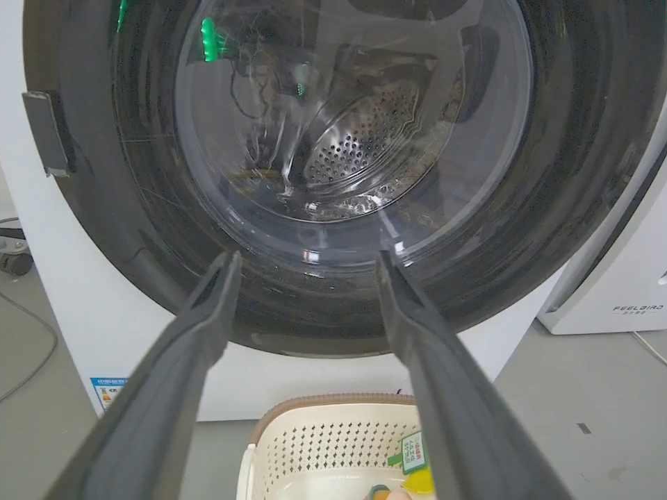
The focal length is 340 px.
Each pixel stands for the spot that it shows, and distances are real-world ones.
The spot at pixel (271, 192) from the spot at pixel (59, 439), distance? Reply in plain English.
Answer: About 20.0 inches.
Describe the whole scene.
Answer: A white front-loading washing machine with a large round dark-rimmed door fills most of the view, and a perforated metal drum shows through the glass. Below it on a grey floor is a cream basket with a brown rim, holding a few small colourful items. Two grey gripper fingers reach in from the bottom, and part of another white object stands at the right.
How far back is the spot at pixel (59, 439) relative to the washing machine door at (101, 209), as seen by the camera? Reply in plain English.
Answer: Something like 8.2 inches.
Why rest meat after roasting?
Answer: Resting lets the juices settle back through the meat so less runs out when it is cut.
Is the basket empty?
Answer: No, it holds some items.
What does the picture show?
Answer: Two gripper fingers are in front of a white washing machine's round door, with a cream basket on the floor below.
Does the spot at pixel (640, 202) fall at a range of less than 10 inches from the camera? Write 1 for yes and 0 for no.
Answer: 0
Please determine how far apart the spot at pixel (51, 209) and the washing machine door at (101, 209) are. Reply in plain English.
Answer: They're about 2.6 inches apart.
